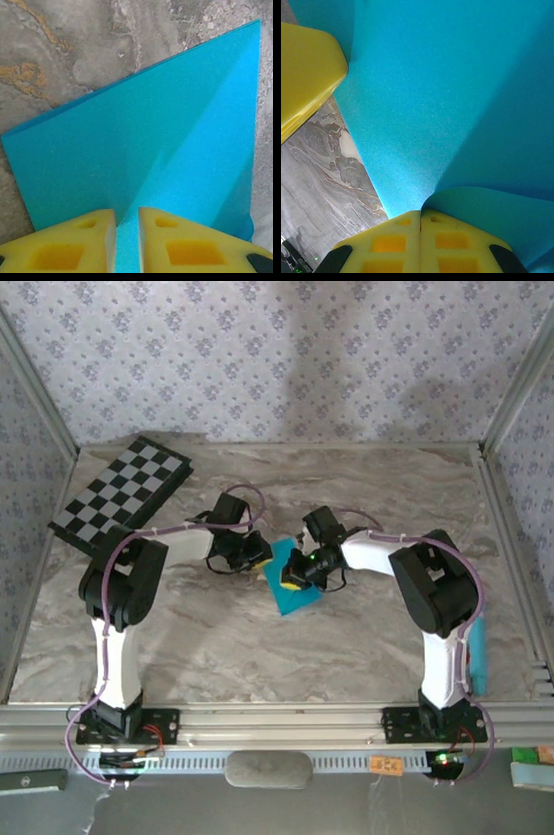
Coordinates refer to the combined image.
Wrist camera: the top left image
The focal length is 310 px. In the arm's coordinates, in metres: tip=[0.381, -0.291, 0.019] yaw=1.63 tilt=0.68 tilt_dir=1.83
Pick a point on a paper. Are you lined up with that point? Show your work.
Paper: at (170, 132)
Spot straight below the gripper: (119, 221)
Error right in the image ≈ 0.021 m
Error up in the image ≈ 0.025 m
Image right, in the arm's axes = (cos(yaw), sin(yaw)) = (cos(1.63), sin(1.63)) = (-0.059, 0.998)
Image up, in the arm's axes = (-sin(yaw), cos(yaw)) = (-0.998, -0.059)
Move = error right · image right + error up · image up = 0.021 · (-0.059, 0.998) + 0.025 · (-0.998, -0.059) = (-0.026, 0.019) m
New position = tip + move = (0.381, -0.291) + (-0.026, 0.019) = (0.355, -0.272) m
Distance to move = √((-0.026)² + 0.019²) = 0.032 m
Lined up (within 0.02 m)? 0.032 ≥ 0.02, so no
